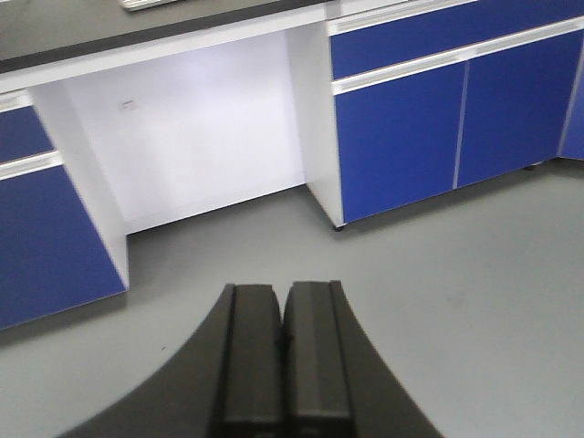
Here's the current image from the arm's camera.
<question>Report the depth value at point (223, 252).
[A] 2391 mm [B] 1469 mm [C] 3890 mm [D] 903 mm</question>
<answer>B</answer>
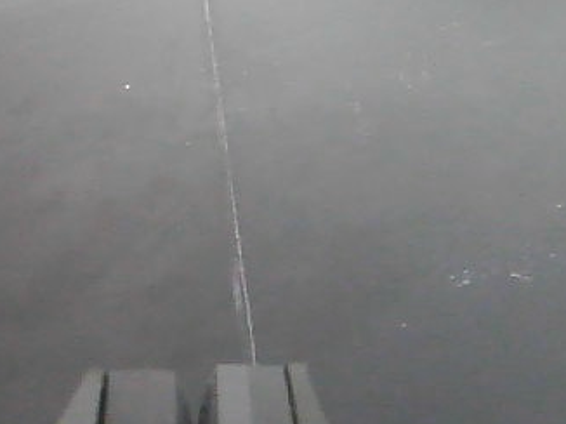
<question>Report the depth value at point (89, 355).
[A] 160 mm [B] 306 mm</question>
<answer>B</answer>
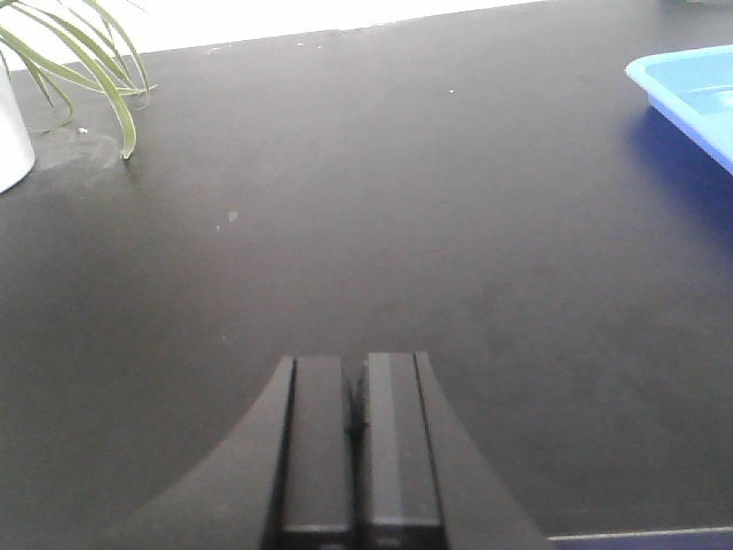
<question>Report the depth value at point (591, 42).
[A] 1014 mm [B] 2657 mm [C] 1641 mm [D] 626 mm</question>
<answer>D</answer>
